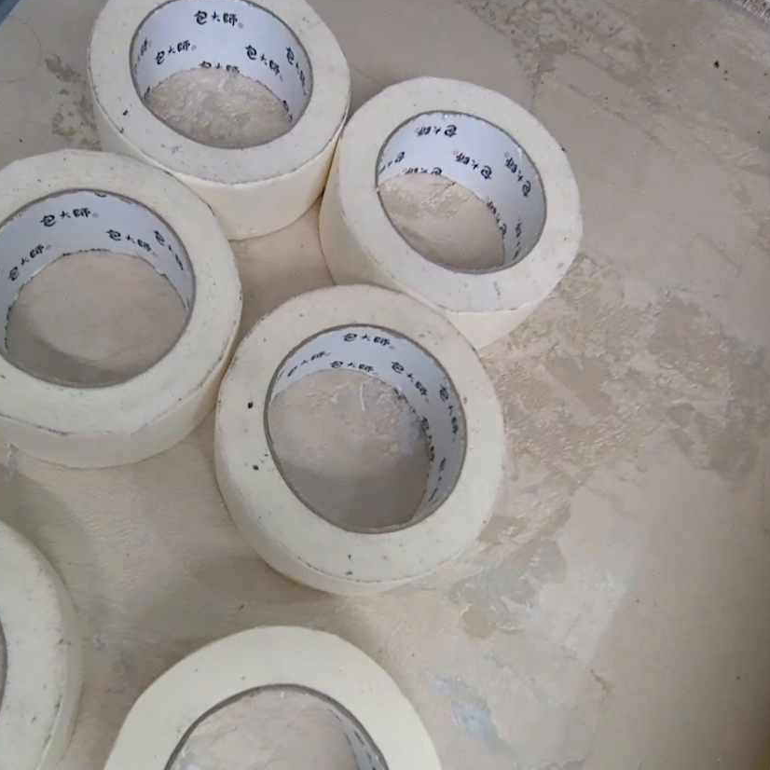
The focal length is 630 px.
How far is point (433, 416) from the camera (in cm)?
27.1
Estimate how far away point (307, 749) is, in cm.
23.9
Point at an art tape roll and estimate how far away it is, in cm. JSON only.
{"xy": [223, 18], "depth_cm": 29.4}
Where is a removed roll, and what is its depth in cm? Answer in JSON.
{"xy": [61, 204], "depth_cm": 24.9}
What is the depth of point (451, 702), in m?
0.252
